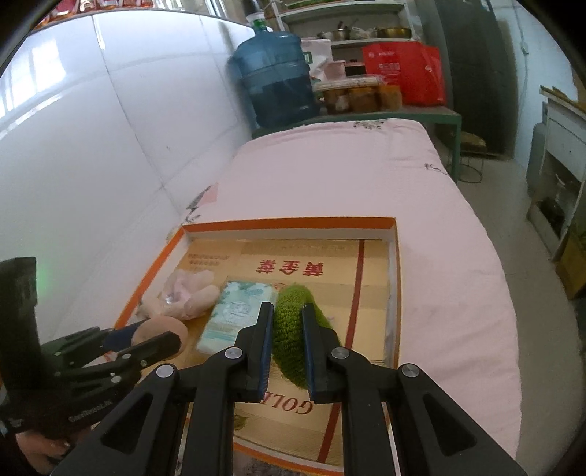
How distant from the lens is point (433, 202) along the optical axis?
0.873 feet

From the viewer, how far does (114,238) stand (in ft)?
1.01

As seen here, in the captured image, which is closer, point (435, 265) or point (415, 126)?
point (435, 265)

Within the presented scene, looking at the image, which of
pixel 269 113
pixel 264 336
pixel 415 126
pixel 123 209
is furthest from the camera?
pixel 269 113

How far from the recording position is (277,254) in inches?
10.43

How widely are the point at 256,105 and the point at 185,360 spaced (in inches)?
35.32

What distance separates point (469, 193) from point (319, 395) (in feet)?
4.87

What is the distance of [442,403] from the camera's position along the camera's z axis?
4.5cm

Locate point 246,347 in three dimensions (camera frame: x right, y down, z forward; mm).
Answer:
(-17, 39, 84)

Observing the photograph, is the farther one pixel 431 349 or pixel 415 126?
pixel 415 126

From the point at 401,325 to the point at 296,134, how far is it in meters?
0.57

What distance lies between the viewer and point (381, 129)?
478mm

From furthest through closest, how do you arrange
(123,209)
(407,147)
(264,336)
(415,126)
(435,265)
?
(415,126) → (407,147) → (123,209) → (435,265) → (264,336)

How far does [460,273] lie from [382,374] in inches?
7.23

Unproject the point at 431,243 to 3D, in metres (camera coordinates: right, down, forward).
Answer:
(0.161, -0.008, 0.220)

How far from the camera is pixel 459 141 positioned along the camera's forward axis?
0.59m

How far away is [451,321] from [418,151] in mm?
368

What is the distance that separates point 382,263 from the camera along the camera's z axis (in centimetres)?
21.6

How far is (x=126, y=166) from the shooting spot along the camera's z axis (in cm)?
32.5

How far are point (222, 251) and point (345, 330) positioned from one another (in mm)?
194

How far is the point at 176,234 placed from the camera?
31.2 centimetres

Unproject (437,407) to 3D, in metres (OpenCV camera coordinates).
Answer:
(0.045, 0.048, 0.045)

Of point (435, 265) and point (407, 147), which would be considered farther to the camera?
point (407, 147)
